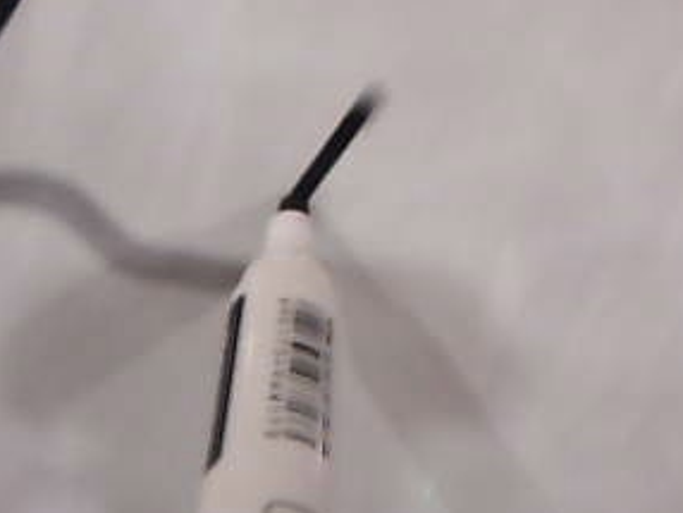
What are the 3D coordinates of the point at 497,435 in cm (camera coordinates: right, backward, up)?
(2.5, -17.1, -2.8)

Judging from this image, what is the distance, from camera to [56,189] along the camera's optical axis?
0.168m

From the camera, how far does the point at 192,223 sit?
0.546ft

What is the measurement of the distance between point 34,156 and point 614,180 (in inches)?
3.42

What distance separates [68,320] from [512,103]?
3.11 inches

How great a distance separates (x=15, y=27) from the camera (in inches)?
6.27

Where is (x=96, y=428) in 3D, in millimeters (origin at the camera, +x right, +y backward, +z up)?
(-41, -183, -29)

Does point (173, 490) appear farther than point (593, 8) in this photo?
Yes

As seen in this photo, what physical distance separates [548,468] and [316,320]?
0.057 metres

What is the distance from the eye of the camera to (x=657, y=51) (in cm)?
14.7

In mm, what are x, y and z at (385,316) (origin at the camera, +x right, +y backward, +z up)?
(7, -167, -9)

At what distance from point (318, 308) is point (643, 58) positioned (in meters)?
0.056

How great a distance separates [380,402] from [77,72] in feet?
0.226

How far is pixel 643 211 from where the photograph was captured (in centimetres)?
15.5

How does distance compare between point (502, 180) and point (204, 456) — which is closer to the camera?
point (502, 180)

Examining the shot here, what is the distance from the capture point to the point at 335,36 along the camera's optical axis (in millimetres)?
153

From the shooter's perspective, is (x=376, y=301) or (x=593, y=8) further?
(x=376, y=301)

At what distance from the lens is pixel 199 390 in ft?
0.581

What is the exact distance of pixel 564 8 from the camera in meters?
0.147

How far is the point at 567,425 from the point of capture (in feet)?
0.554

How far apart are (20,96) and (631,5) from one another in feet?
0.294
